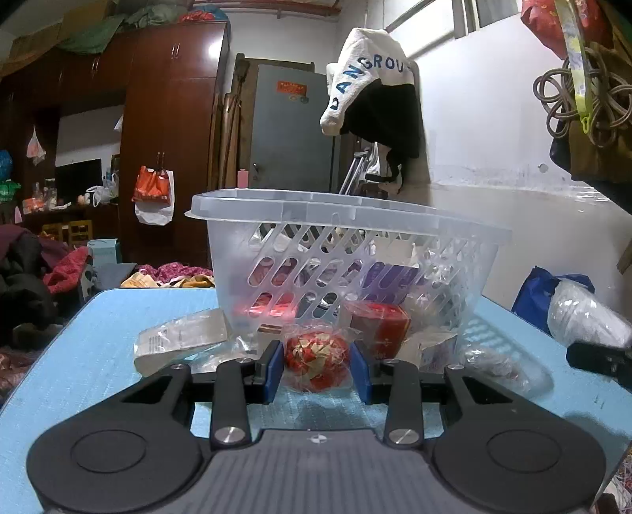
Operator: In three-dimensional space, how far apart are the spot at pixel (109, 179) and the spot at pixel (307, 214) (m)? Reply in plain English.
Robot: Straight line: 2.89 m.
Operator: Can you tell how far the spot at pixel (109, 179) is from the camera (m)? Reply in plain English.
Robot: Its depth is about 2.14 m.
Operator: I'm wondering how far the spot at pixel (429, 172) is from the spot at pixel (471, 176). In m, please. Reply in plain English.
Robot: Somewhere around 0.29 m.
